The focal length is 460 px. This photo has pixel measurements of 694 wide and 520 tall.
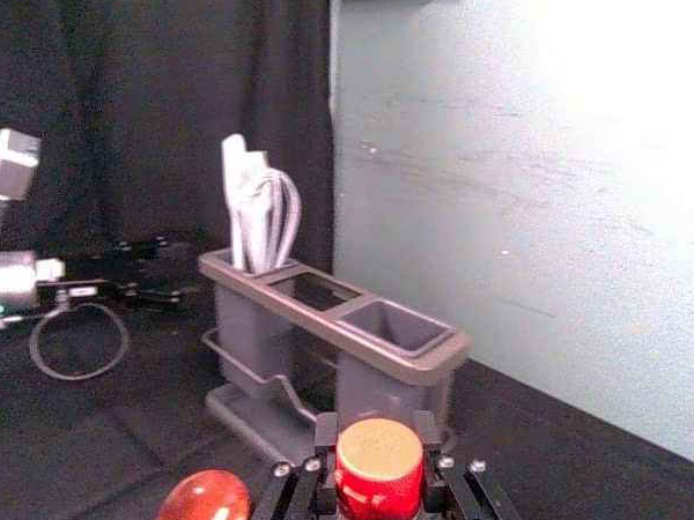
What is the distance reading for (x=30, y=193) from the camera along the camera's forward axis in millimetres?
758

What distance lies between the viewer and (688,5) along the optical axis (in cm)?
56.6

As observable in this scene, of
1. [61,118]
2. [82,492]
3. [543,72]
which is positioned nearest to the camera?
[82,492]

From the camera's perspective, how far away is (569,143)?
694mm

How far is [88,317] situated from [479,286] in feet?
2.124

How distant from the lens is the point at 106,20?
749mm

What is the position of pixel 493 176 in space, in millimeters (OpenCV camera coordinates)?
(254, -145, 790)

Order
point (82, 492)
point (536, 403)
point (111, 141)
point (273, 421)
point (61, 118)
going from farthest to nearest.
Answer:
point (111, 141), point (61, 118), point (536, 403), point (273, 421), point (82, 492)

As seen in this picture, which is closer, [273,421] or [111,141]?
[273,421]

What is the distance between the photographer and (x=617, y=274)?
0.693 m

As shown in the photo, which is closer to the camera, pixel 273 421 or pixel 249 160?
pixel 249 160

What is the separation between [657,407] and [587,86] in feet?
1.641

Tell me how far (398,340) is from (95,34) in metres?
0.754

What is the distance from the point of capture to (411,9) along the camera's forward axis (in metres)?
0.818

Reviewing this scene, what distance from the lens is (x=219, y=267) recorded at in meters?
0.377

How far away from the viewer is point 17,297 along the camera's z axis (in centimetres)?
41.3

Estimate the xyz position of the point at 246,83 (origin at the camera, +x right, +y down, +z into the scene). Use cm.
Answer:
(-20.1, -35.5, 91.3)

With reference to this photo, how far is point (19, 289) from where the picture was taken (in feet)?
1.351

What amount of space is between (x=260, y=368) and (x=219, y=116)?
662 mm

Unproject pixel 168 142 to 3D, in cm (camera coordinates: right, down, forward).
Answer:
(-34.4, -22.7, 87.3)

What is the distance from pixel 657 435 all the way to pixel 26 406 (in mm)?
854

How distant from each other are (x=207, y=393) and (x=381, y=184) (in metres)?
0.614

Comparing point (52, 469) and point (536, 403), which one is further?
point (536, 403)
